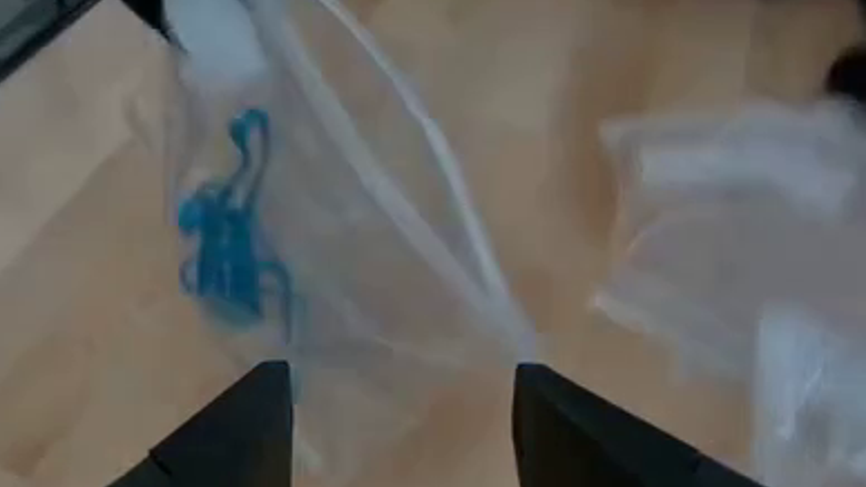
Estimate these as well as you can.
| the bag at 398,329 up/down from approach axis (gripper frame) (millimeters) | down: 67 |
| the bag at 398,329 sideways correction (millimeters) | right: 17 |
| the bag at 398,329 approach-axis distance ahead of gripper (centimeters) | 16.9 |
